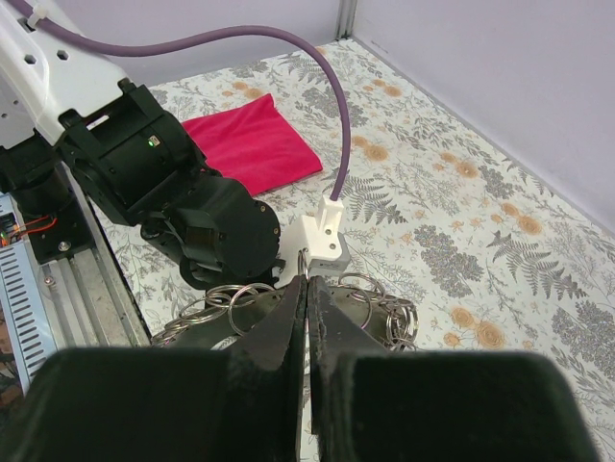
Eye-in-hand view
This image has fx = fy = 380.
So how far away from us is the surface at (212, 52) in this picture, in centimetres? The surface at (212, 52) sits about 83.6 cm away.
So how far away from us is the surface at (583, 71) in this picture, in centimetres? The surface at (583, 71) sits about 59.8 cm away.
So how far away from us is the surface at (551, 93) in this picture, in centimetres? The surface at (551, 93) sits about 65.0 cm away.
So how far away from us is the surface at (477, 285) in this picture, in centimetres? The surface at (477, 285) sits about 54.3 cm away.
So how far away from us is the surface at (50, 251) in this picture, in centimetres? The surface at (50, 251) sits about 48.8 cm away.
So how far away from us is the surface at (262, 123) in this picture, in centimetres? The surface at (262, 123) sits about 68.3 cm away.
